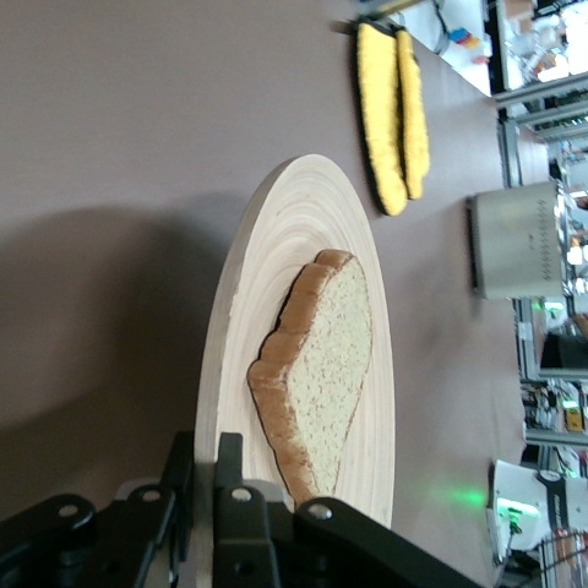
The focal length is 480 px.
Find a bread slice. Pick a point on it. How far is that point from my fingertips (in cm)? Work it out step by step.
Where the fingertips would meet: at (206, 479), depth ≈ 16.4 cm
Bread slice: at (308, 374), depth ≈ 25.0 cm
Ahead = object depth − fingertip depth = 25.0 − 16.4 = 8.6 cm
Right of the fingertips ≈ 4.8 cm
Down from the fingertips ≈ -2.3 cm
Total distance = √(ahead² + right² + down²) = √(8.6² + 4.8² + (-2.3)²) = 10.1 cm
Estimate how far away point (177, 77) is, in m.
0.311
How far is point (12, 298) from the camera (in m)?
0.214
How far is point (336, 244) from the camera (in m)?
0.317
